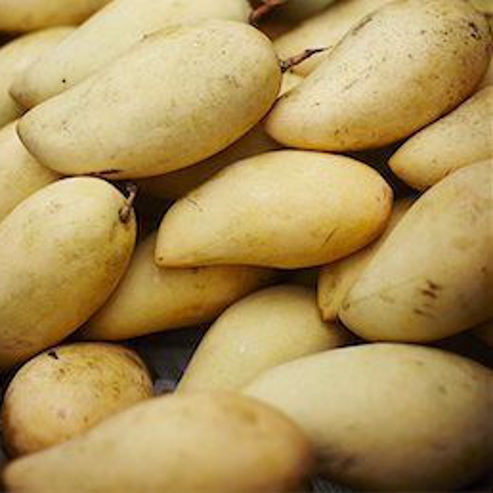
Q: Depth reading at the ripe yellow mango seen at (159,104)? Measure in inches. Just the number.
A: 30.6
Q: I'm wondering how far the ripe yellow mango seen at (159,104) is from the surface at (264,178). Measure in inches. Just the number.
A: 2.6
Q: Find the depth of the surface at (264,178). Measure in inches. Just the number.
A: 30.9
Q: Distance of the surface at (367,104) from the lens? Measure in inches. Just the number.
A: 31.0
